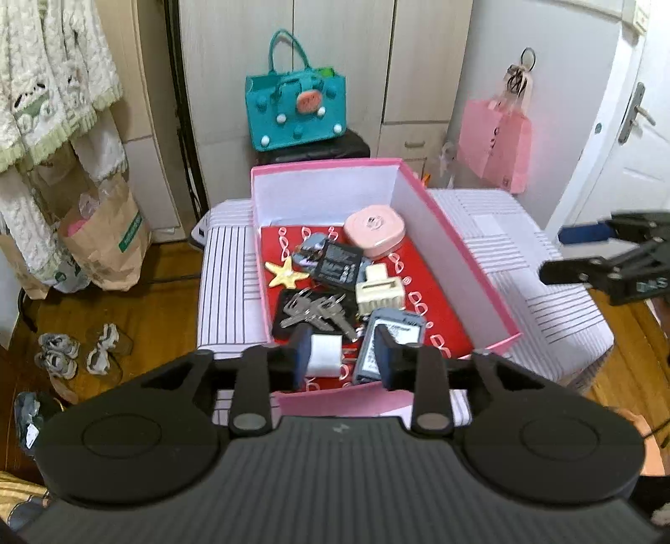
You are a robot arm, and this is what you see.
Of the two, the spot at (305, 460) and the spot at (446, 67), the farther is the spot at (446, 67).
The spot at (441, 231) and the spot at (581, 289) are 33.1 centimetres apart.
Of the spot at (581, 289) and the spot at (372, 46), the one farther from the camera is the spot at (372, 46).
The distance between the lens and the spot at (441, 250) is 35.3 centimetres.
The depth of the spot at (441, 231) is 34.8 centimetres.
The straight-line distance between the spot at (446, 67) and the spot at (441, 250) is 108.6 centimetres.
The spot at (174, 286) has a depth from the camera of 118.9 centimetres.
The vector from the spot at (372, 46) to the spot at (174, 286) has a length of 121.7 centimetres.
